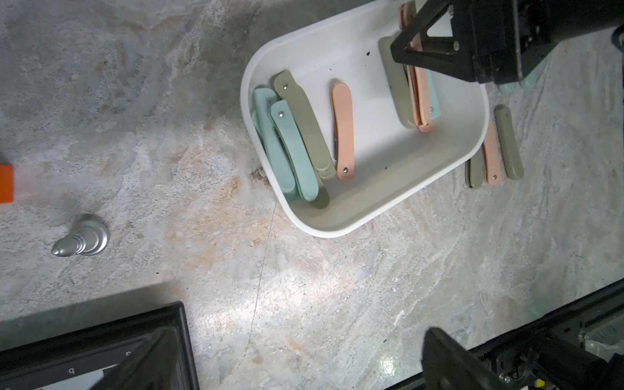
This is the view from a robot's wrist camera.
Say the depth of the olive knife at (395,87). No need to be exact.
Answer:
Approximately 0.30m.
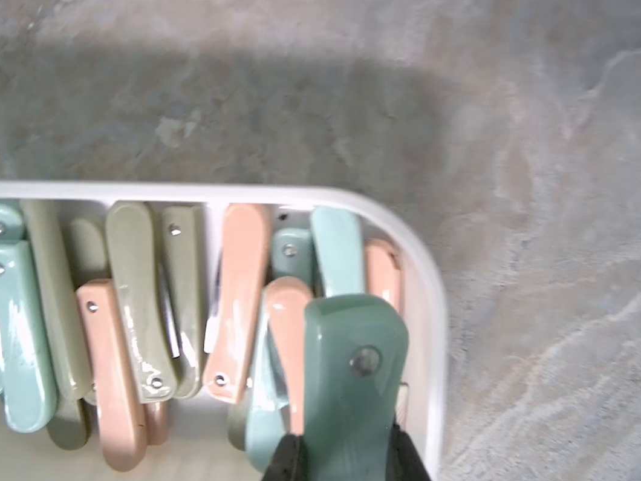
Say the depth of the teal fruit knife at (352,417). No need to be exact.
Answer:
Approximately 0.09m.
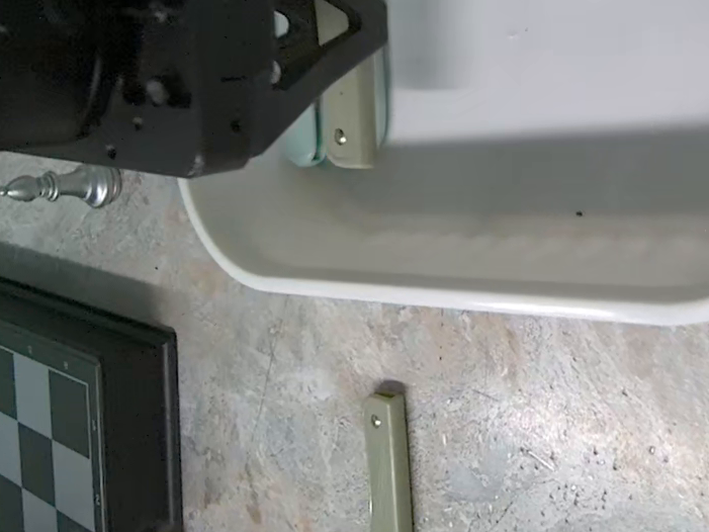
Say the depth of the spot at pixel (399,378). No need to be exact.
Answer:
Approximately 0.31m.
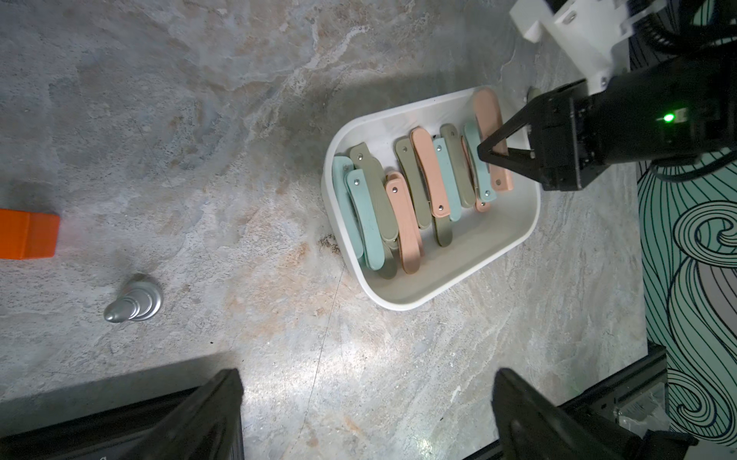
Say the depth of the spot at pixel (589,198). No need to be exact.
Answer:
Approximately 0.45m.
